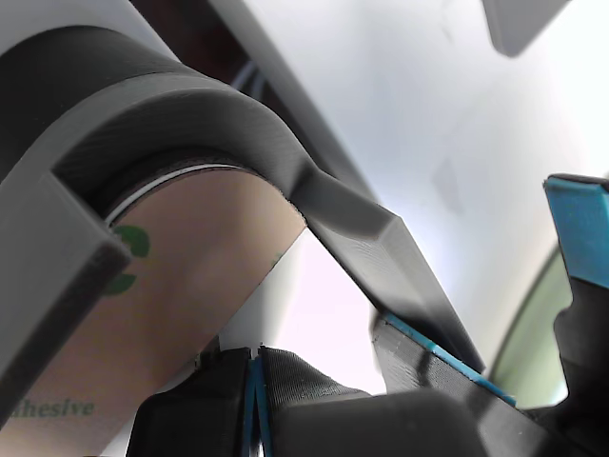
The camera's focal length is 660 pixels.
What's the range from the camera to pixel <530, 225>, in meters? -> Approx. 0.475 meters
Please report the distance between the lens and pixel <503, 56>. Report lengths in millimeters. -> Approx. 345 millimeters
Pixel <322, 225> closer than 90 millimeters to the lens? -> No
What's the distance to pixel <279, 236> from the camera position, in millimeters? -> Approx. 122 millimeters
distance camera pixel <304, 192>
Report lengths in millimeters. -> Approx. 128 millimeters
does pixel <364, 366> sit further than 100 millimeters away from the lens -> Yes
